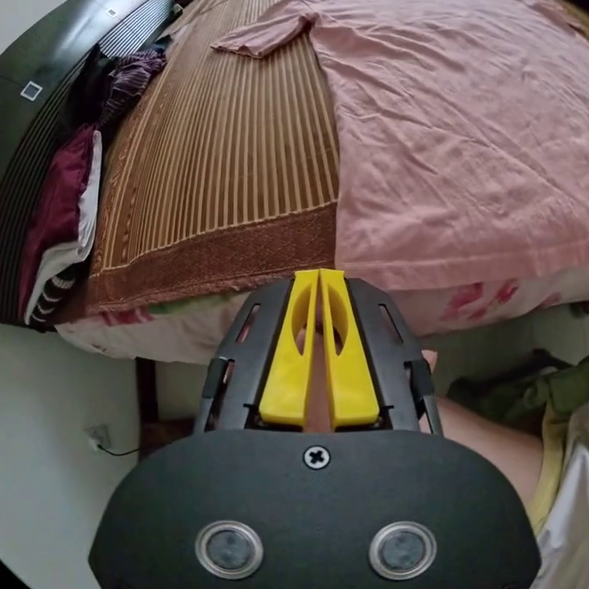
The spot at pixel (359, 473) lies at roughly 4.6 cm from the camera.
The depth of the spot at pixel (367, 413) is 6.4 cm.
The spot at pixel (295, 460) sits 4.9 cm from the camera.
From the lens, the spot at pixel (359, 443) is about 5.1 cm away.
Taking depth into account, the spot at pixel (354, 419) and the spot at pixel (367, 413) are 0.4 cm apart.
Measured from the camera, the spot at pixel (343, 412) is 6.5 cm away.
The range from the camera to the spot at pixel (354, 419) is 6.3 cm.
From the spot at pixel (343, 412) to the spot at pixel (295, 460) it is 2.1 cm.
